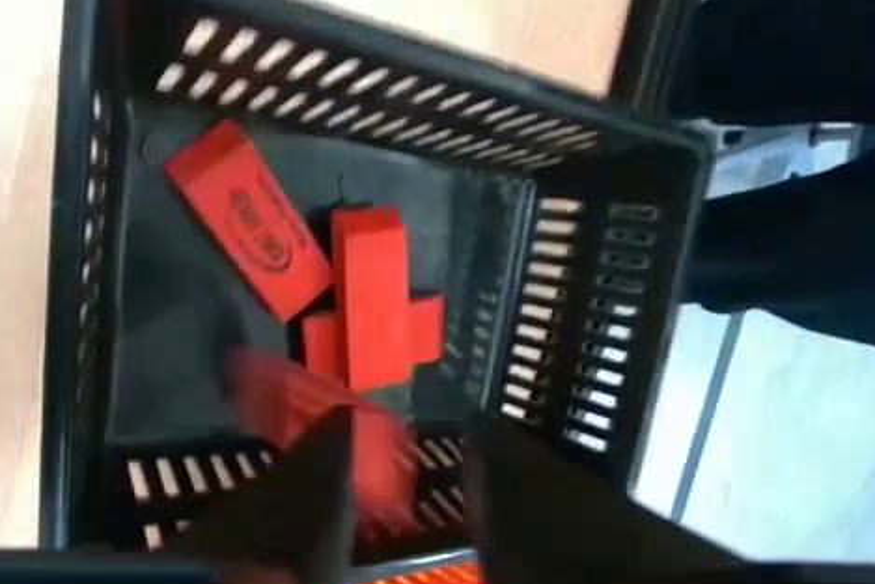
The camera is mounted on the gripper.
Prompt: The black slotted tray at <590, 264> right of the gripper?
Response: yes

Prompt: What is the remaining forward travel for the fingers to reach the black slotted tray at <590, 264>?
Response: The black slotted tray at <590, 264> is 8.5 centimetres ahead.

